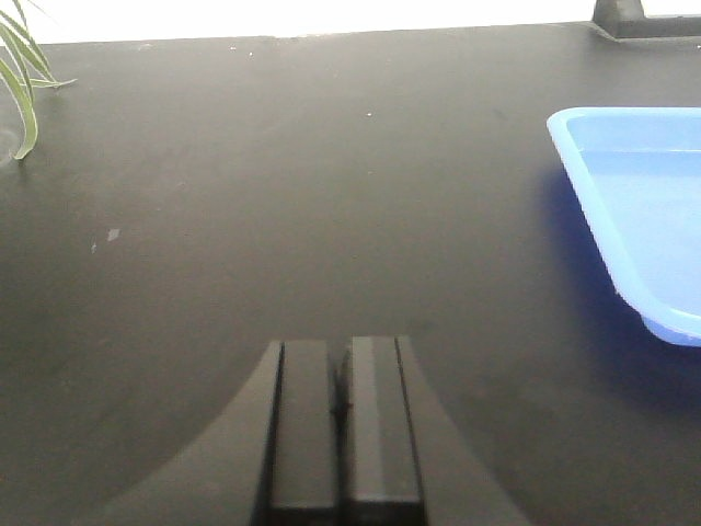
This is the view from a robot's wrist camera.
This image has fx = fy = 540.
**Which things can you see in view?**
Light blue tray, green plant leaves, dark tabletop, gripper fingers

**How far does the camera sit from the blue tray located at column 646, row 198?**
387 millimetres

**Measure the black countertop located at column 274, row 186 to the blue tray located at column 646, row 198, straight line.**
274 millimetres

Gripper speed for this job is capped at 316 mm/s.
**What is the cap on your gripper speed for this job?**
316 mm/s

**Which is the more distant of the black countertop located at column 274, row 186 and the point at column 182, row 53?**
the point at column 182, row 53

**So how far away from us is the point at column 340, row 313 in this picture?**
311 millimetres

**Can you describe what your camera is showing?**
Your gripper fingers point out over a dark, mostly bare tabletop, with part of a light blue tray on the right and some thin green leaves at the upper left.

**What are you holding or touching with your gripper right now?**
Nothing

